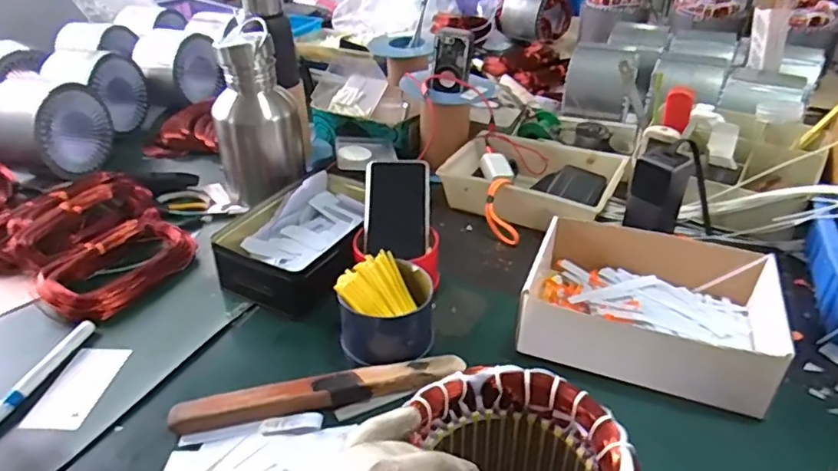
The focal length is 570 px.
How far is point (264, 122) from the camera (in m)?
0.779
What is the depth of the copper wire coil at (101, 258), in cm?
70.9
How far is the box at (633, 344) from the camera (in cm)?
61.2
